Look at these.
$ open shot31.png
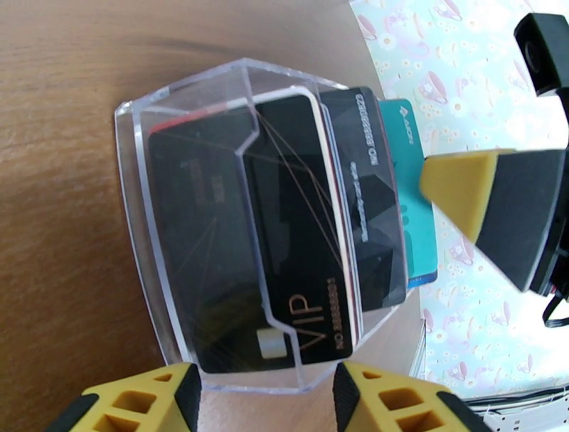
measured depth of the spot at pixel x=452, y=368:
55.1 cm
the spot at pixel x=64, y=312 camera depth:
6.8 cm
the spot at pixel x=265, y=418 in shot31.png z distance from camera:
13.1 cm
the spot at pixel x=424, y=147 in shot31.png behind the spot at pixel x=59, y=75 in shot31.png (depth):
42.3 cm
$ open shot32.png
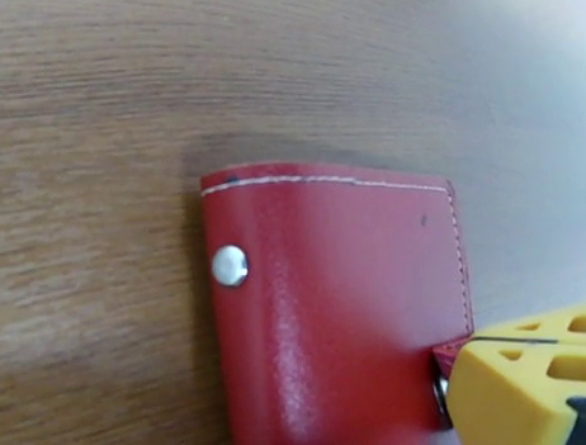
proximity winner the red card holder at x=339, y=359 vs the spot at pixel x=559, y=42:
the red card holder at x=339, y=359
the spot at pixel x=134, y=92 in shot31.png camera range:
9.5 cm
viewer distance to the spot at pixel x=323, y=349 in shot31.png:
8.3 cm
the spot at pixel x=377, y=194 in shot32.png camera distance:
10.8 cm
